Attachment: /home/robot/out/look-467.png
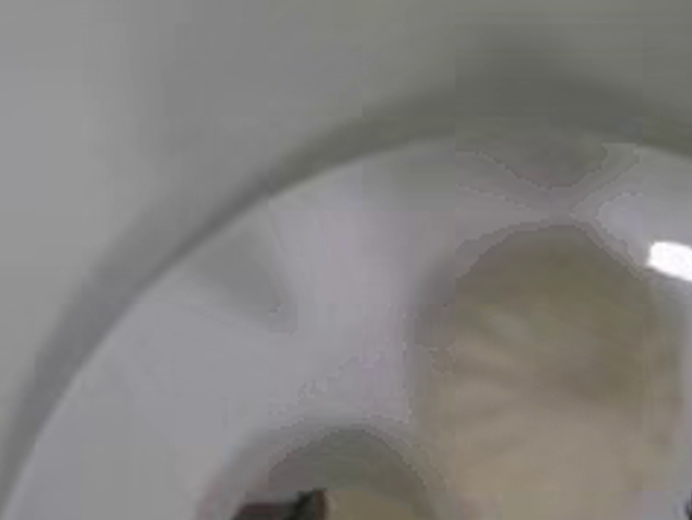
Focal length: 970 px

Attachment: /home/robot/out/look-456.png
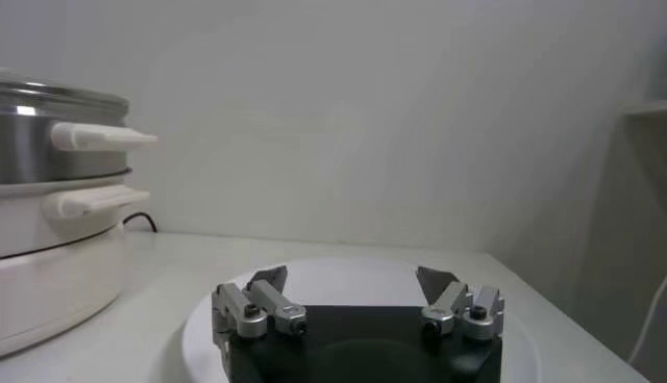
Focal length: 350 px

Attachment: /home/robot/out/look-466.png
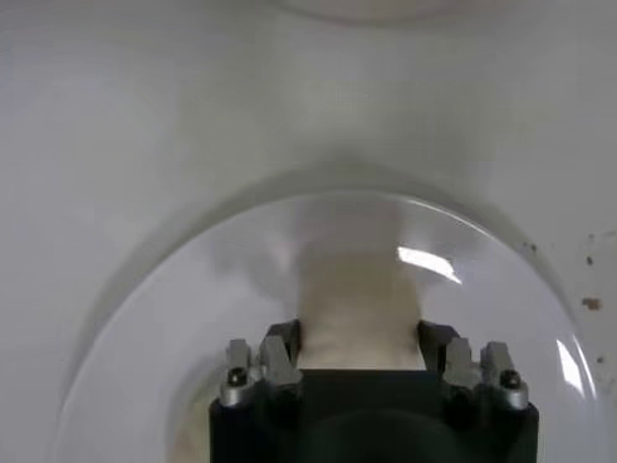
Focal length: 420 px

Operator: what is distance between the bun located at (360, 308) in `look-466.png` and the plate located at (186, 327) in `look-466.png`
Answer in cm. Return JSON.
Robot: {"answer_cm": 10}
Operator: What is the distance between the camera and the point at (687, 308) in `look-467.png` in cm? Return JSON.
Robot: {"answer_cm": 29}
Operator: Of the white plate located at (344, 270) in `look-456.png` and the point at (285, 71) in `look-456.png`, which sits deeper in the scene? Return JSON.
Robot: {"answer": "point at (285, 71) in `look-456.png`"}
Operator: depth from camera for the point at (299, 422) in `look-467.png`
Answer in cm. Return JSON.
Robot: {"answer_cm": 29}
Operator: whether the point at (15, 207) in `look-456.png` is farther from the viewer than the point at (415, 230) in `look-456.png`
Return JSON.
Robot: {"answer": false}
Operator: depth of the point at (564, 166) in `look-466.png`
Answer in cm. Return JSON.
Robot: {"answer_cm": 28}
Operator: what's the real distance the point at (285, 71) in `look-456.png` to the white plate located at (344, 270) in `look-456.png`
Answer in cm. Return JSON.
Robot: {"answer_cm": 37}
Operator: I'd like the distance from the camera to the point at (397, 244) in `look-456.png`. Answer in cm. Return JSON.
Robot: {"answer_cm": 66}
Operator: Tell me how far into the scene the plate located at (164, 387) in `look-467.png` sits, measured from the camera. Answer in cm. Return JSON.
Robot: {"answer_cm": 28}
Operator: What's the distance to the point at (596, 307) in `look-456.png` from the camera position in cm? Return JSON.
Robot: {"answer_cm": 67}
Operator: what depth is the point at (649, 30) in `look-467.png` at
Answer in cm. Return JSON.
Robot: {"answer_cm": 31}
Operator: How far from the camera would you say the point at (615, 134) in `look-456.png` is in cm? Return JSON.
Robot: {"answer_cm": 61}
